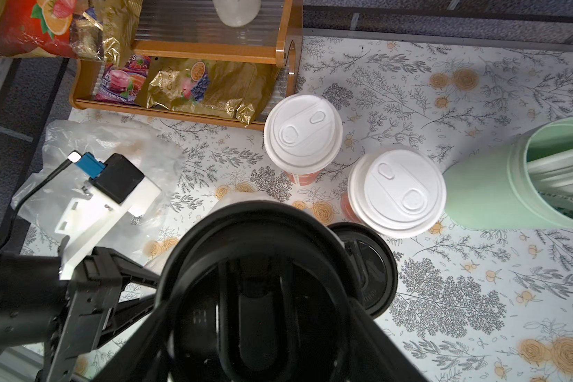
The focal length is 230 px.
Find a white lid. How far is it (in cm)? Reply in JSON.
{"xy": [303, 131], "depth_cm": 25.7}
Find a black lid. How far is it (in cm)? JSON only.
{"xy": [368, 251], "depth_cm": 22.3}
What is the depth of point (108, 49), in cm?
32.8
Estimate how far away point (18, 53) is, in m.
0.36
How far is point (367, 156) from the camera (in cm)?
24.6
